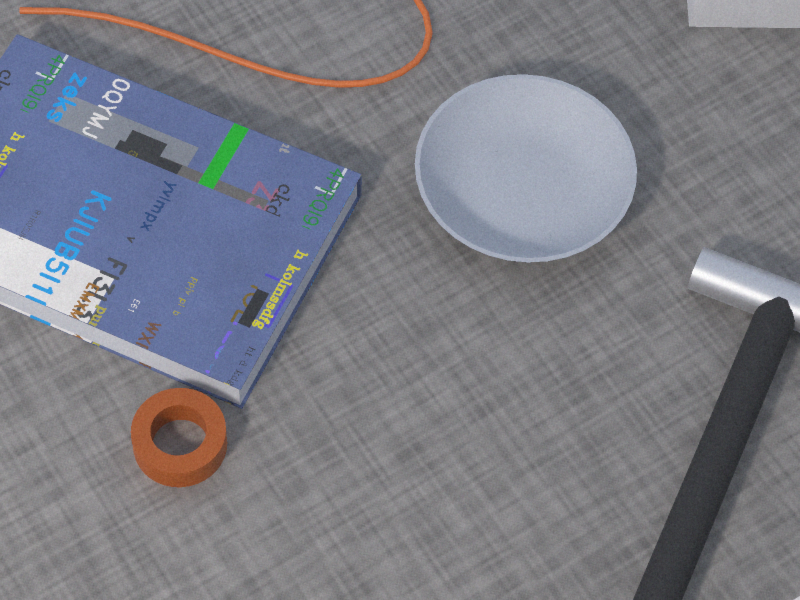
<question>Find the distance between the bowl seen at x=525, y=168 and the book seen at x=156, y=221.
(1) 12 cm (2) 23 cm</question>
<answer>(2) 23 cm</answer>
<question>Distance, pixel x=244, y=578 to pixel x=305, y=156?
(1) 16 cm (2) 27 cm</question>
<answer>(2) 27 cm</answer>
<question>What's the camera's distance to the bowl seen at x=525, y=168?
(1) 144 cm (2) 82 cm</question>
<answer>(1) 144 cm</answer>
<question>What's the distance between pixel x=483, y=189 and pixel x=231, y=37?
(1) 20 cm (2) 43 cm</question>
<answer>(1) 20 cm</answer>
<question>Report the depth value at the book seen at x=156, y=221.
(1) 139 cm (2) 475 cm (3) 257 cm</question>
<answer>(1) 139 cm</answer>
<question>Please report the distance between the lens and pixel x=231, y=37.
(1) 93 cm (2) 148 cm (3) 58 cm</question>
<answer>(2) 148 cm</answer>
